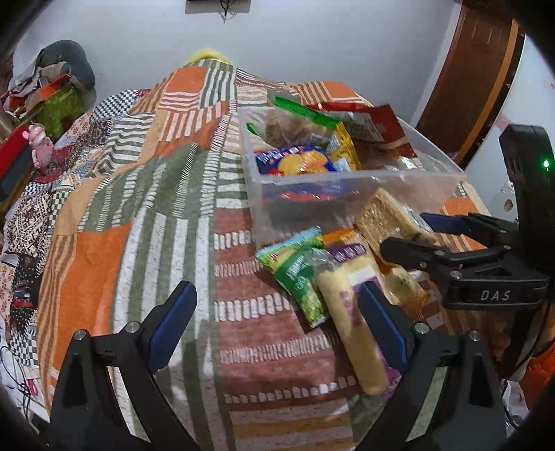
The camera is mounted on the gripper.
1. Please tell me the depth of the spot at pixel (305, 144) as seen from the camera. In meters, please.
0.205
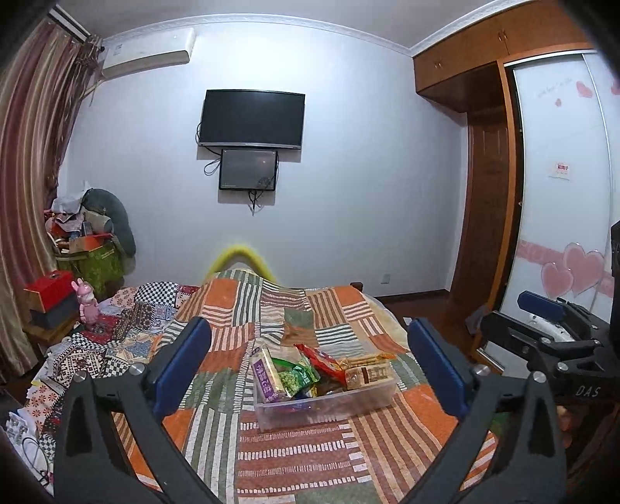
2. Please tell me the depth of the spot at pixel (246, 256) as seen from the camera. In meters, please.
1.699
